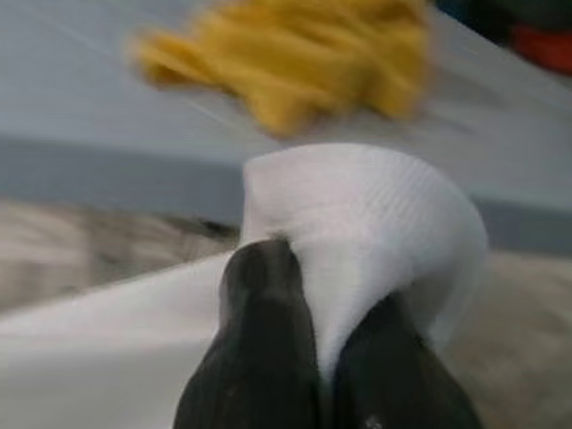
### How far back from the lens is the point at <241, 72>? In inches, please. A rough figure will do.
13 inches

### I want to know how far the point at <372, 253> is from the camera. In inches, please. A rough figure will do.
3 inches

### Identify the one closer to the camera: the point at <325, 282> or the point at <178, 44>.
the point at <325, 282>

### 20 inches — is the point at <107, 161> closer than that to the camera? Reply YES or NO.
YES

